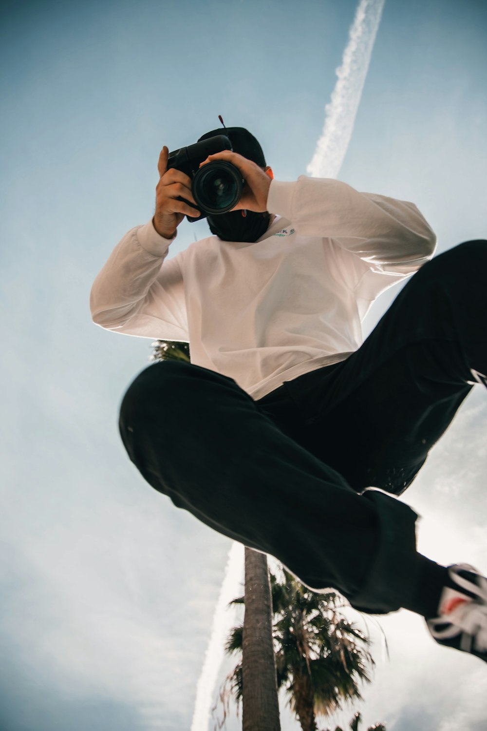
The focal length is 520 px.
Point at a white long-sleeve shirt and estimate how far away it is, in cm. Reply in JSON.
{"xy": [269, 283], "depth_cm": 91.6}
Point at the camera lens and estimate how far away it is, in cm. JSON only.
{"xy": [217, 186], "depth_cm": 84.7}
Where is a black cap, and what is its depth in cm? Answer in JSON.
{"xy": [241, 143], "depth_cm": 111.0}
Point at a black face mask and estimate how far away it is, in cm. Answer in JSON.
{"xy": [239, 225], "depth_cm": 102.8}
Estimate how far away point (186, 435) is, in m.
0.563
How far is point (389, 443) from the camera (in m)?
0.714
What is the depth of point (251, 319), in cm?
88.9
